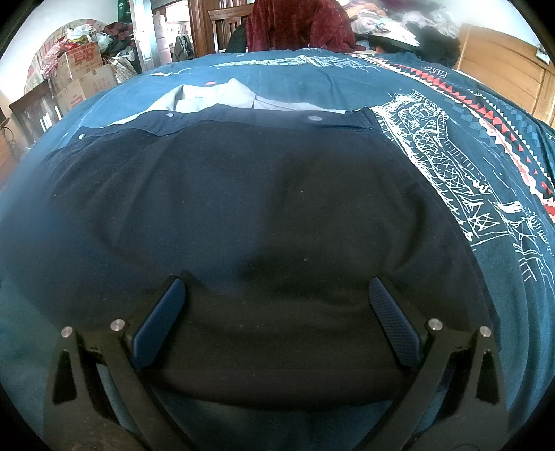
The z-distance from the camera to the navy garment seen at (242, 194) is thirteen centimetres.
The distance of the point at (204, 241) from the navy garment seen at (242, 194) is about four centimetres.
The point at (436, 307) appears at a camera distance of eight centimetres.
From where the picture was taken, the point at (160, 318) is about seven centimetres away.
The point at (242, 217) is at a depth of twelve centimetres.
Measured from the camera, the point at (204, 241) is eleven centimetres away.
The picture puts the point at (292, 336) at a depth of eight centimetres.
Between the point at (396, 243) and the point at (157, 311), the object deeper in the scene is the point at (396, 243).
